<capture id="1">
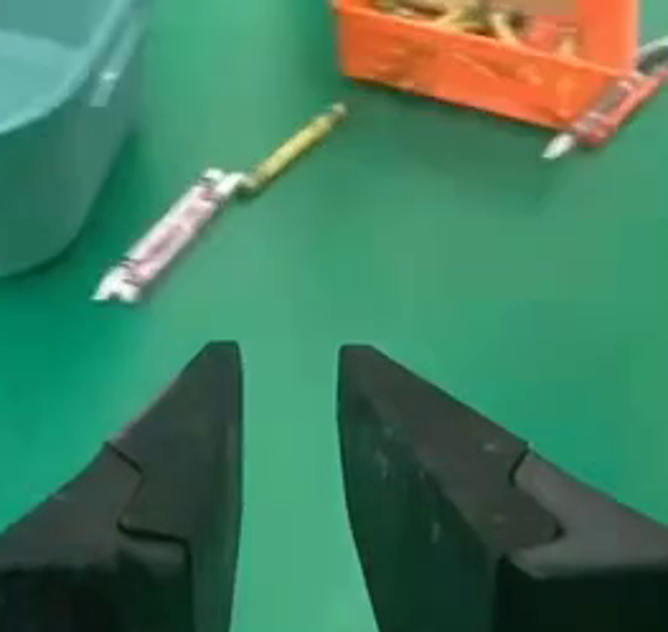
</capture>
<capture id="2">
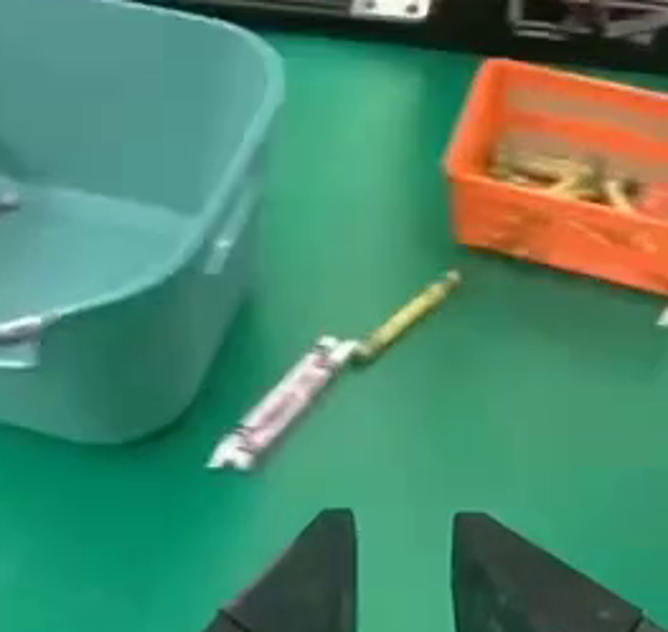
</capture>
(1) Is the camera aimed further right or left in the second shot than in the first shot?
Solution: left
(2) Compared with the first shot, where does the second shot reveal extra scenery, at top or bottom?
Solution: top
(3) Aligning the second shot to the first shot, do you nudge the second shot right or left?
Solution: left
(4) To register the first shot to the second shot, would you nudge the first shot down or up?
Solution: down
